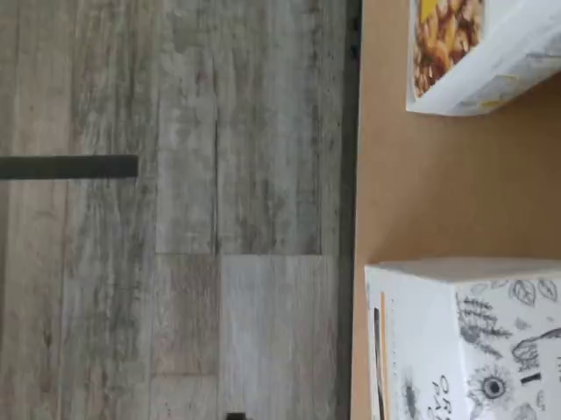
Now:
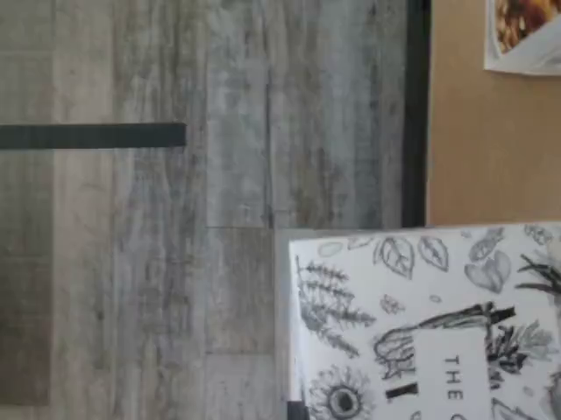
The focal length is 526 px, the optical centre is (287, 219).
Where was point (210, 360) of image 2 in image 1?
[156, 383]
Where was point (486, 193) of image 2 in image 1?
[408, 221]
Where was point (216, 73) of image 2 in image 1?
[169, 110]
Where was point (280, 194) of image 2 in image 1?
[227, 223]
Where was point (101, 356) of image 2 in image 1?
[48, 380]
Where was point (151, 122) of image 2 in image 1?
[104, 154]
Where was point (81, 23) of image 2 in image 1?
[41, 62]
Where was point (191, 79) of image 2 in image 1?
[144, 115]
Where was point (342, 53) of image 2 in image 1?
[285, 94]
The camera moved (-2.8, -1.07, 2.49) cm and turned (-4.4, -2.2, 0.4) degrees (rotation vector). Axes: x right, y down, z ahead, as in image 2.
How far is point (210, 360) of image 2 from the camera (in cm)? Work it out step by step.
Same point in image 1: (156, 383)
Lens distortion: small
Without the rotation = (156, 383) rotated by (4.4, 2.2, -0.4) degrees = (181, 339)
Disparity in x = 181 - 210 = -29 px
Pixels from centre = 181 - 287 = -106 px
Depth = (focal length × move right - pixels from centre × move ahead) / disparity = (526 × (-2.8) - (-106) × 2.49) / (-29) = (-1472.8 - (-263.94)) / (-29) = -1208.86 / (-29) = 41.7 cm
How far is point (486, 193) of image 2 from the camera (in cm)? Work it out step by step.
Same point in image 1: (408, 221)
Lens distortion: small
Without the rotation = (408, 221) rotated by (4.4, 2.2, -0.4) degrees = (430, 179)
Disparity in x = 430 - 486 = -56 px
Pixels from centre = 430 - 287 = 143 px
Depth = (focal length × move right - pixels from centre × move ahead) / disparity = (526 × (-2.8) - 143 × 2.49) / (-56) = (-1472.8 - 356.07) / (-56) = -1828.87 / (-56) = 32.7 cm
